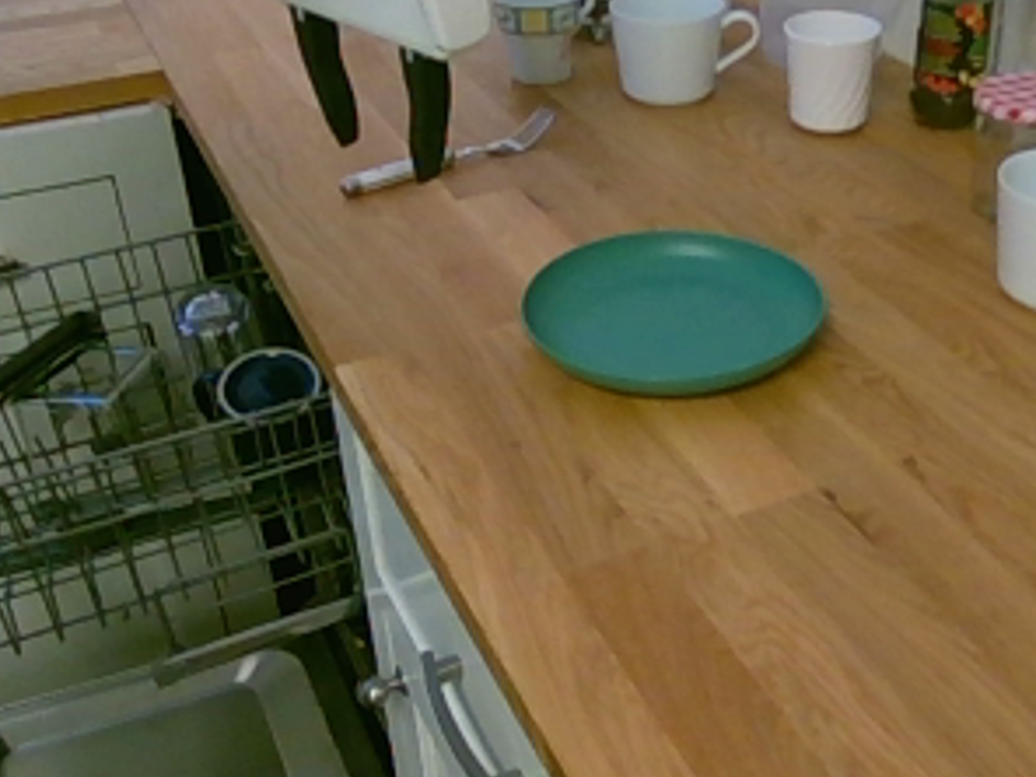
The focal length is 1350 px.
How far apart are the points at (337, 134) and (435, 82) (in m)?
0.118
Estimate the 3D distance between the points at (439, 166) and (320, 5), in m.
0.121
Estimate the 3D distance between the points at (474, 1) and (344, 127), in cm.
18.0
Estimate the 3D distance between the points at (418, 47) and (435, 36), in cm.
3.6
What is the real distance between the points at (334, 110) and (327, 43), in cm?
4.5
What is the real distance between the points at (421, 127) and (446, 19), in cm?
9.3
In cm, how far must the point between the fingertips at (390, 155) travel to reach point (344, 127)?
4.1
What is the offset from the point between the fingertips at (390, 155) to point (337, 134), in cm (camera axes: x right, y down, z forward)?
-3.8, -1.6, 1.2
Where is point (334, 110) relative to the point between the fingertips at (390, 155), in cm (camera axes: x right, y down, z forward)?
-3.7, -3.0, 0.0
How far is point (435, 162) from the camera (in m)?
0.865
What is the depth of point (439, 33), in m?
0.766
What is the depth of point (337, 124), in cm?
90.4
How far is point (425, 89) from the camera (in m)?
0.823
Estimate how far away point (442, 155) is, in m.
0.866
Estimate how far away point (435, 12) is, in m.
0.758
